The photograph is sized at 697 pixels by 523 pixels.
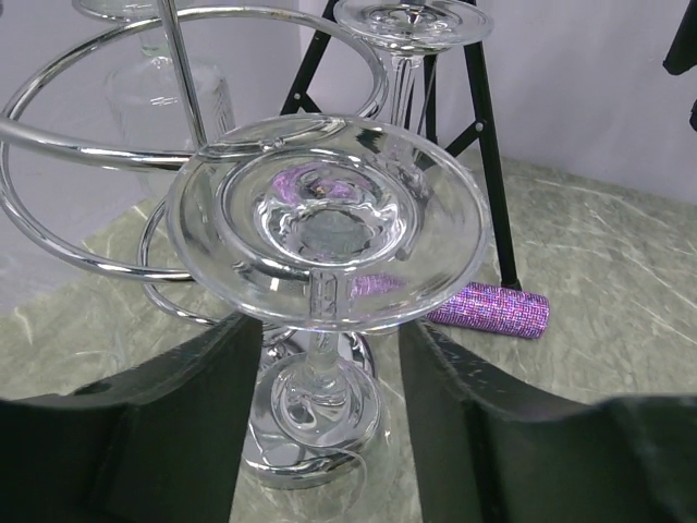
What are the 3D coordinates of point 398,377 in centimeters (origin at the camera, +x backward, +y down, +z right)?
(-32.9, 8.7, 3.9)

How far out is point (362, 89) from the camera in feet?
2.18

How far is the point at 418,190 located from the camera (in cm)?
9.9

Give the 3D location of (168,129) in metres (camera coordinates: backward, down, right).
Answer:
(-0.237, -0.075, -0.100)

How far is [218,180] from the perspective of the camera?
9.5cm

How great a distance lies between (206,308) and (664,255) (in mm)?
460

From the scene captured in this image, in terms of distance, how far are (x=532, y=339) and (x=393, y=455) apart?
158mm

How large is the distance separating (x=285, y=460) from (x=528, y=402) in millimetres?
217

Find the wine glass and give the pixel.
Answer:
(327,218)

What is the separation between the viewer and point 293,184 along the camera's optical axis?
10.0cm

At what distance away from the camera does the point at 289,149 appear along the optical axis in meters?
0.10

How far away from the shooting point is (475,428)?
6.2 cm

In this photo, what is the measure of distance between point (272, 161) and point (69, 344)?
33.2 cm

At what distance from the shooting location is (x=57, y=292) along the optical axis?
0.39 meters

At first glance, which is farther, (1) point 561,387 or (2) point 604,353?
(2) point 604,353

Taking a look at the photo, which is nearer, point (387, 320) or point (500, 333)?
point (387, 320)

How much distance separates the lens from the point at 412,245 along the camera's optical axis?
89 millimetres

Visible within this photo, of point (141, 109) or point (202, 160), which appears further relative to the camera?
point (141, 109)
